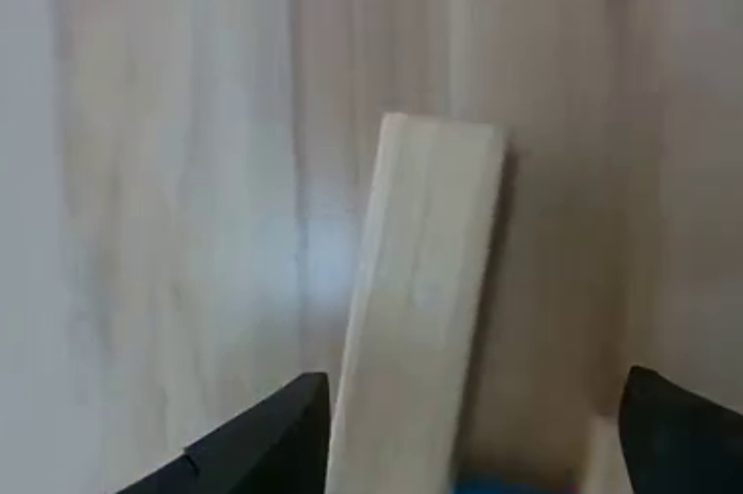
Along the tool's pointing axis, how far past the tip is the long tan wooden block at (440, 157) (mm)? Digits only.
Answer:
40
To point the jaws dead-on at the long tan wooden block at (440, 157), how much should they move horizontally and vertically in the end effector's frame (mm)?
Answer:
5 left, 37 up
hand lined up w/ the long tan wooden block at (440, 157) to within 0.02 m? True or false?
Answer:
false
